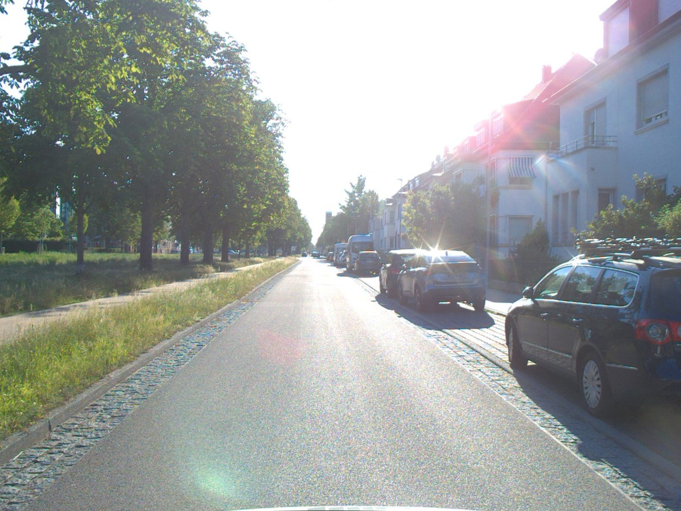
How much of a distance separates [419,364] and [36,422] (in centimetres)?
514

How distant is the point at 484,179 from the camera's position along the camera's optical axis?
40763mm

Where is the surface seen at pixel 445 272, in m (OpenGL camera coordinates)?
(2.68, -0.41, -17.65)

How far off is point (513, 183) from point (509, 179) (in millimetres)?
354

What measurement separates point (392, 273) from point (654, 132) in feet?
29.7

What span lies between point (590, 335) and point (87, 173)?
62.6 ft

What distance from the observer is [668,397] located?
5.72 m

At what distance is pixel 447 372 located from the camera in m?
8.97

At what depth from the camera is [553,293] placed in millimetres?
8132

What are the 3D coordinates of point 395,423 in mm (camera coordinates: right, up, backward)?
(497, -1447, -6222)

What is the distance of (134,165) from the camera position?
24.9 metres

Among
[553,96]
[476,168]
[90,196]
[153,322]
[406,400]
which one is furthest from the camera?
[476,168]

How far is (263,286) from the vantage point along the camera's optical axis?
30.1 metres

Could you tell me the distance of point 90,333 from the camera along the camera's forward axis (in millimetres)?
9993

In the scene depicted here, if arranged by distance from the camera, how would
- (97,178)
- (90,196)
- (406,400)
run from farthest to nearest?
1. (90,196)
2. (97,178)
3. (406,400)

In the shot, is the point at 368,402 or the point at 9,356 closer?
the point at 368,402

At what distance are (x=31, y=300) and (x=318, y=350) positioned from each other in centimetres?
862

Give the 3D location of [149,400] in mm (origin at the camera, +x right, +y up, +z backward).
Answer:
(-2032, -1470, -7287)

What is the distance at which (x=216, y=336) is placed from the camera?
12505 mm

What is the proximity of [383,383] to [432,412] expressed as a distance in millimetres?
1422

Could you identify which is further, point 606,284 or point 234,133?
point 234,133

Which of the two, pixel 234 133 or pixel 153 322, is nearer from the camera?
pixel 153 322

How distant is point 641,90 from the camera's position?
2171 cm
